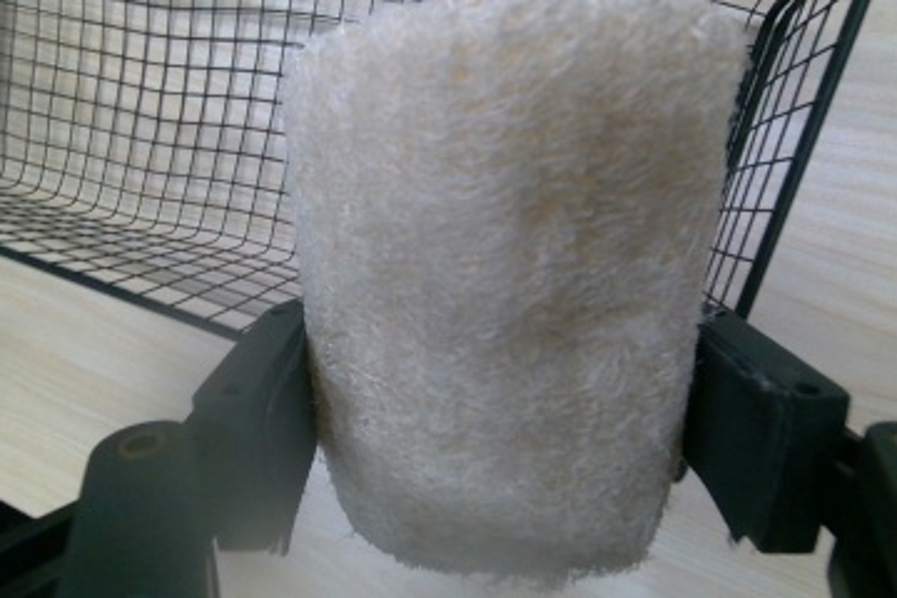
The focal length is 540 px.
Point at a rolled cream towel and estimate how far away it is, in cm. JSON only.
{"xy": [502, 287], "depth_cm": 6.3}
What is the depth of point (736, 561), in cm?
21.6
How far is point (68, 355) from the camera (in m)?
0.30
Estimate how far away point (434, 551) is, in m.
0.08
